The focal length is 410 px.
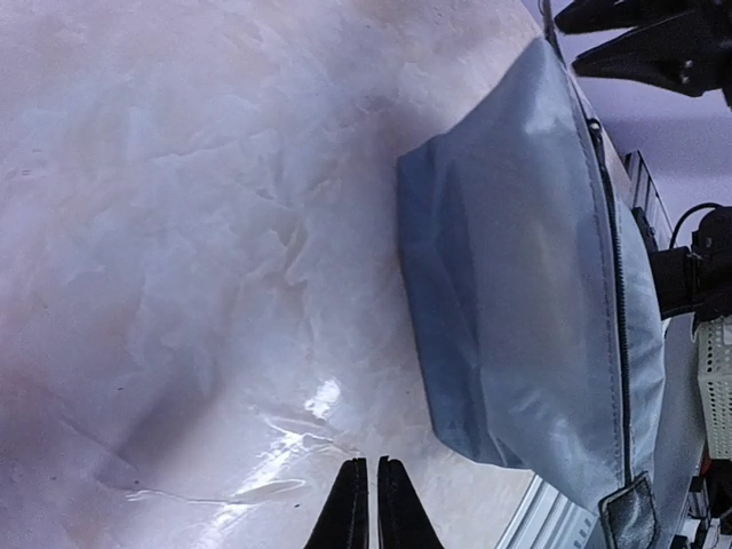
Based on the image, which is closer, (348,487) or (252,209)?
(348,487)

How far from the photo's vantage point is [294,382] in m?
0.16

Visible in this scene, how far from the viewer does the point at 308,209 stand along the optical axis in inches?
6.81

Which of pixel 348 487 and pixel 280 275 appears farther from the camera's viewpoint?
pixel 280 275

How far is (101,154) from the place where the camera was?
12.7 centimetres

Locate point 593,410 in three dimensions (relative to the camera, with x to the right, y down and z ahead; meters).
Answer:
(0.071, 0.042, 0.108)

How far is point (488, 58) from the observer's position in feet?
0.90

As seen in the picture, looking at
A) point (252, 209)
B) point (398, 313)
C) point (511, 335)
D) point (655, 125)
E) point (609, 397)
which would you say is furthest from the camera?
point (655, 125)

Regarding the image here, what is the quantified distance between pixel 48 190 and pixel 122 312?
5.5 cm

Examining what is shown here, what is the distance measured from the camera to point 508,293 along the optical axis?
0.12m

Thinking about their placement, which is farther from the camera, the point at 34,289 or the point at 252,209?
the point at 252,209

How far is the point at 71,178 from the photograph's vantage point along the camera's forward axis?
0.394 ft

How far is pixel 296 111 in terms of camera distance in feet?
0.58

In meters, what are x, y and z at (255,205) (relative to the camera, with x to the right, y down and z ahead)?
(-0.046, -0.029, 0.160)

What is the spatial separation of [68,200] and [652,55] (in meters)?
0.28

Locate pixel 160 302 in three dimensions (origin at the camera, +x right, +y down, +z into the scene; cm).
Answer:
(-7.6, 1.0, 13.5)

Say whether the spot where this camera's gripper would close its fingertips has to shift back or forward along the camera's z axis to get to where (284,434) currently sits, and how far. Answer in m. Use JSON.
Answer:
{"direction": "forward", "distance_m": 0.058}

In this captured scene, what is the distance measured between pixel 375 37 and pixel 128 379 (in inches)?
8.58

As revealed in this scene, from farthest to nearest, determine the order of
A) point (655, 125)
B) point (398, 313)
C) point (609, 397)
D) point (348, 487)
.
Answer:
point (655, 125)
point (398, 313)
point (609, 397)
point (348, 487)

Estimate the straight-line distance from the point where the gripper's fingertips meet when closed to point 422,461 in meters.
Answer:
0.10

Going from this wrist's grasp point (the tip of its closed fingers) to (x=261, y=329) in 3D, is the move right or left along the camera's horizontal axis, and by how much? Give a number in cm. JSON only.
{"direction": "left", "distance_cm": 4.3}

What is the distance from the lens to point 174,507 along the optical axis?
12.3cm

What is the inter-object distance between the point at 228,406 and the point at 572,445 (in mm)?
124

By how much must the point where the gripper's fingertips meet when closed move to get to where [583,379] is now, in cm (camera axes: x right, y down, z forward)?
(6.5, -1.9, 1.5)

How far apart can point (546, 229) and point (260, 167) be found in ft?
0.38

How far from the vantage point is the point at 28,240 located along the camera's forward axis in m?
0.11

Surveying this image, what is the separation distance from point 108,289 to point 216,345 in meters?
0.05
